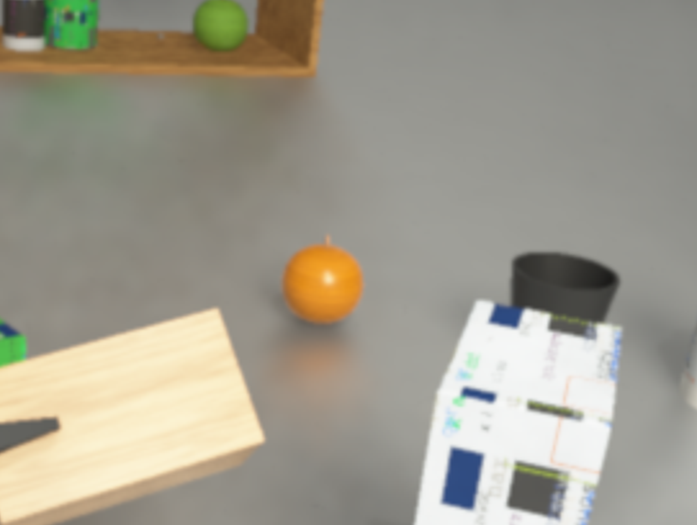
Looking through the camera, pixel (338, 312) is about 91.6 centimeters away.
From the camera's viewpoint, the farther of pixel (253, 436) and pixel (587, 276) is pixel (587, 276).
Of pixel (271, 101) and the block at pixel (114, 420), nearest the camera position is the block at pixel (114, 420).
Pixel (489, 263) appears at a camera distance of 110.7 centimeters.
